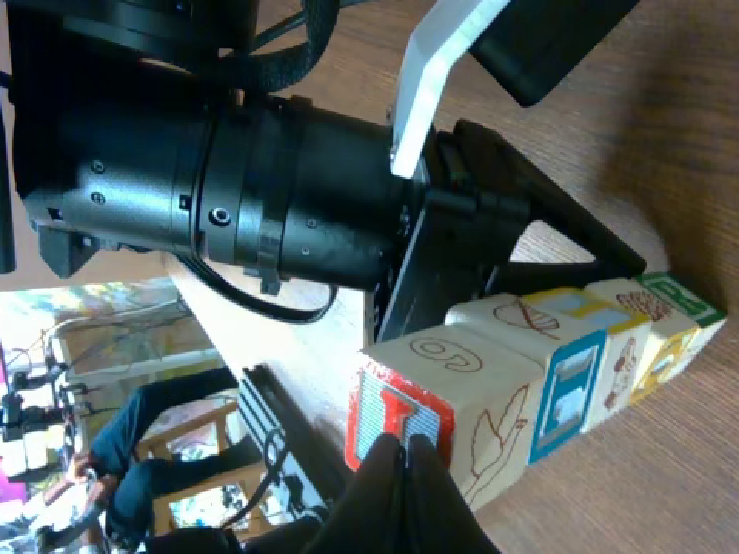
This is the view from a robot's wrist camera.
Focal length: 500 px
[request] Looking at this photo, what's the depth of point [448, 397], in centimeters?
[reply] Maybe 9.2 centimeters.
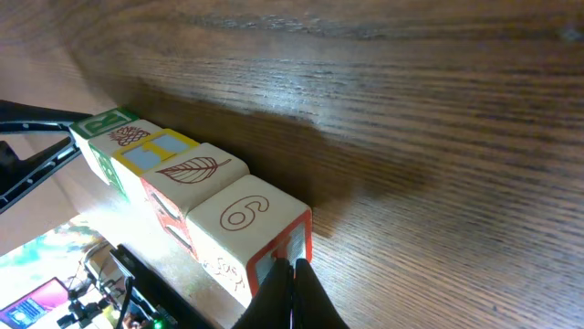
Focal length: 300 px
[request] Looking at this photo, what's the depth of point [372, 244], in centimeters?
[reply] Maybe 9.7 centimeters.
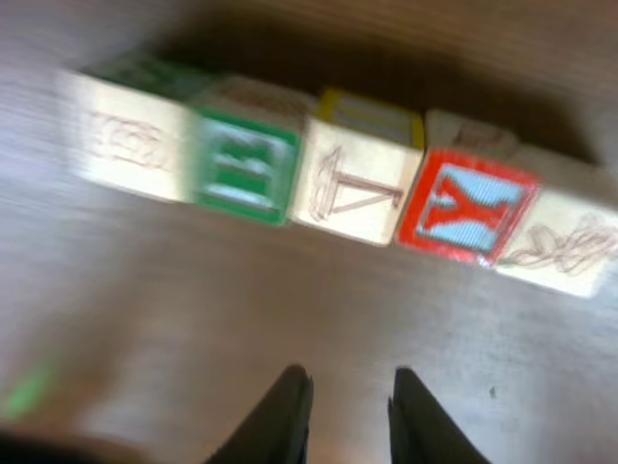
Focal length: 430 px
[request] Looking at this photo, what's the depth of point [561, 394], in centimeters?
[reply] Maybe 18.6 centimeters.
